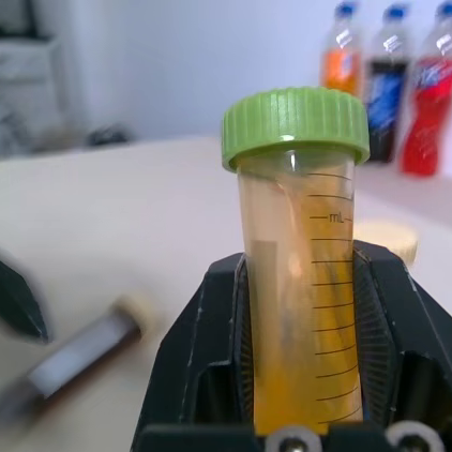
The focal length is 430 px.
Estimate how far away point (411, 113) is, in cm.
71.3
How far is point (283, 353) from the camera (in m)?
0.093
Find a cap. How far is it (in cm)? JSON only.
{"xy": [289, 117], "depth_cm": 8.3}
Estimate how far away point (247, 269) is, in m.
0.095
